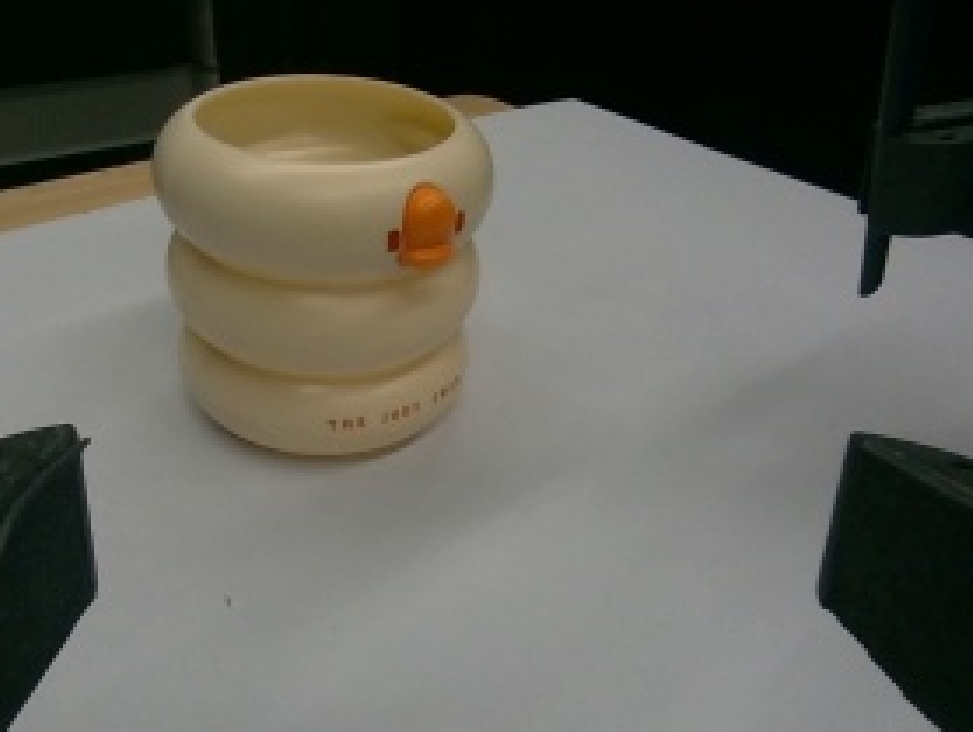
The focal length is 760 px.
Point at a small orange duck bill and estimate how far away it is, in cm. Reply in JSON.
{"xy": [428, 222], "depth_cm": 20.0}
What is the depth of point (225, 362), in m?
0.24
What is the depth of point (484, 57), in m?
1.34
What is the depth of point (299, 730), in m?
0.18
